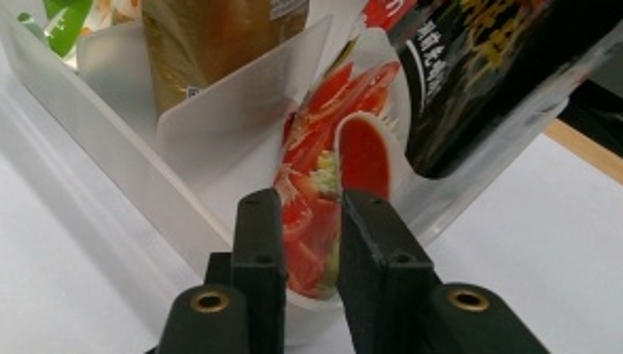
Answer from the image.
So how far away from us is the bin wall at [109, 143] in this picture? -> The bin wall at [109, 143] is at a depth of 18.0 centimeters.
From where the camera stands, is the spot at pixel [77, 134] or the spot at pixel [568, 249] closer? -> Comparing how far the spot at pixel [77, 134] and the spot at pixel [568, 249] are from the camera, the nearer is the spot at pixel [77, 134].
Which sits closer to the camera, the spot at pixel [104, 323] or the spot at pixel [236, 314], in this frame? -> For the spot at pixel [104, 323] versus the spot at pixel [236, 314], closer to the camera is the spot at pixel [236, 314].
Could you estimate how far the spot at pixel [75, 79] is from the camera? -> Along the camera's viewing axis, the spot at pixel [75, 79] is 17.2 centimeters out.
